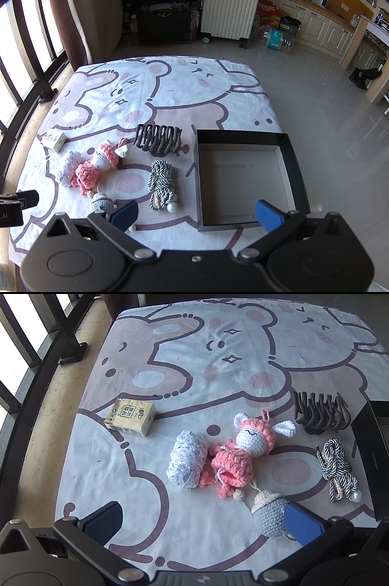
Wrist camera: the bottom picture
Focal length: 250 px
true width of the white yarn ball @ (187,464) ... 0.049 meters.
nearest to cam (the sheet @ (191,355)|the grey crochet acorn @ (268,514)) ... The grey crochet acorn.
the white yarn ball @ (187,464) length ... 0.083 meters.
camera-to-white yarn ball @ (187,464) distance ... 0.320 meters.
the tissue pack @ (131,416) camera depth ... 0.383 meters.
